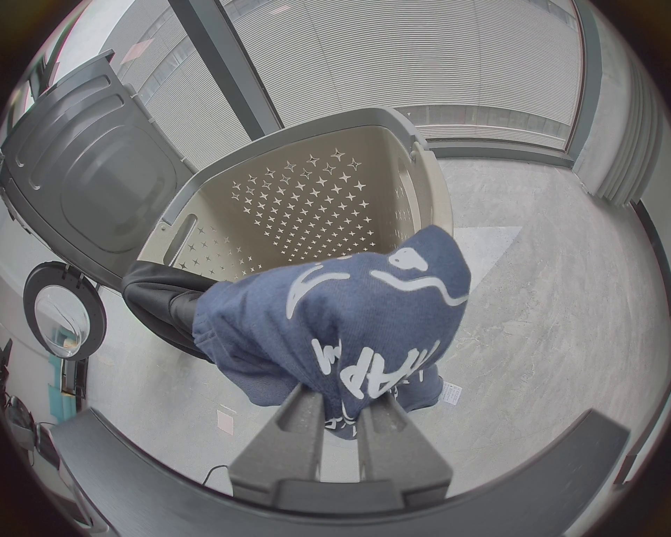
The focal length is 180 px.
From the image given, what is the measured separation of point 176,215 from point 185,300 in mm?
205

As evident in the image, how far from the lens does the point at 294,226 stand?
0.39 metres

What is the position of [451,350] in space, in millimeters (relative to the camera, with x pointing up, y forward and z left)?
(-174, 319, -239)

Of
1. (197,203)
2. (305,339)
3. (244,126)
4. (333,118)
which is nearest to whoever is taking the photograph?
(305,339)

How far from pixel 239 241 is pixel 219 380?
0.41 meters

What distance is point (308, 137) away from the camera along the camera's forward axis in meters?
0.22

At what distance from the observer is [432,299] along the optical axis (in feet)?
0.17

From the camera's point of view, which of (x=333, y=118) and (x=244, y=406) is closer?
(x=333, y=118)

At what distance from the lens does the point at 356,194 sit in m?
0.29

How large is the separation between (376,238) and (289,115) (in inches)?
26.40

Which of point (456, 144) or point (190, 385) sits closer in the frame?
point (190, 385)

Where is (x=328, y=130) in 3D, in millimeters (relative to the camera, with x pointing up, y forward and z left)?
(182, 207, 11)

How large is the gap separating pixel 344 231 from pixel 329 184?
123 mm

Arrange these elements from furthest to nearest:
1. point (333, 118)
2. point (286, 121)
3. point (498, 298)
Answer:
point (286, 121), point (498, 298), point (333, 118)

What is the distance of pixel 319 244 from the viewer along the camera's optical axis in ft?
1.42

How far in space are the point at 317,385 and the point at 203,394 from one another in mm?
642

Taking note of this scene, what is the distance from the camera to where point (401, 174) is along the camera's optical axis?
0.18 meters

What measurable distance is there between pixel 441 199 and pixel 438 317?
63mm

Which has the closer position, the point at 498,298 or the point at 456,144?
the point at 498,298

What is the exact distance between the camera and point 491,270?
1.210 ft

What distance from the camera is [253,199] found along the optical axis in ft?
1.07

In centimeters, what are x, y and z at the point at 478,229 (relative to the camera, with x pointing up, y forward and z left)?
(10.8, 43.1, -40.5)

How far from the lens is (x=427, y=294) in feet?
0.17
